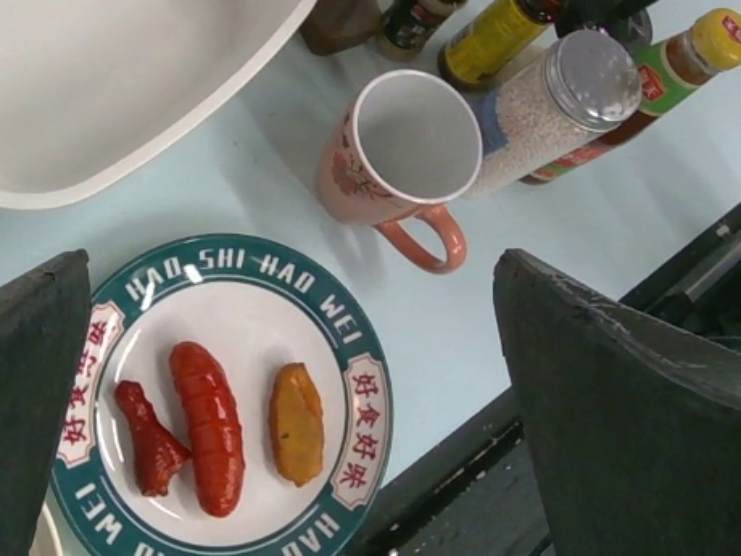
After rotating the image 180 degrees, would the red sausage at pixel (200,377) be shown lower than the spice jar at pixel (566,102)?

no

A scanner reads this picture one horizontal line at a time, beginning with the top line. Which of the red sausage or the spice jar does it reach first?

the spice jar

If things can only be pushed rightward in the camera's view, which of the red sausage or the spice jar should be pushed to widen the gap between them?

the spice jar

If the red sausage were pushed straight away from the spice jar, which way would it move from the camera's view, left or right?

left

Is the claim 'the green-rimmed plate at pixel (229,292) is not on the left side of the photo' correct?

no

